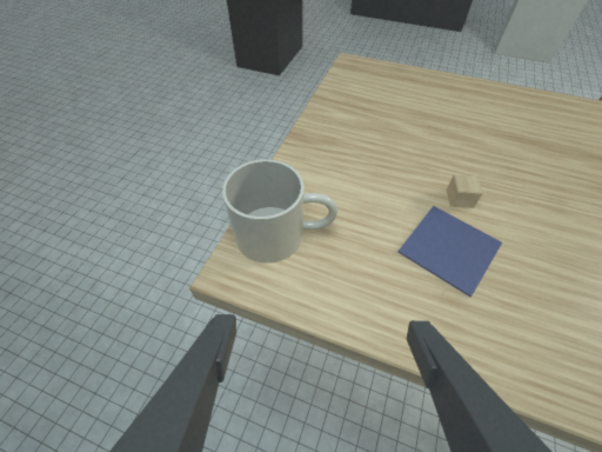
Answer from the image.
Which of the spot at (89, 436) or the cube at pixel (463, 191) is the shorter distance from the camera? cube at pixel (463, 191)
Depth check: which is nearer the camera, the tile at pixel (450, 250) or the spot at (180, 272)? tile at pixel (450, 250)
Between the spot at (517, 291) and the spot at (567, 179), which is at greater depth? spot at (567, 179)
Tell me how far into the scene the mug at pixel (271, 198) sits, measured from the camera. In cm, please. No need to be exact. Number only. 41
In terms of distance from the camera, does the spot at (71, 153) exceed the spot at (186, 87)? no
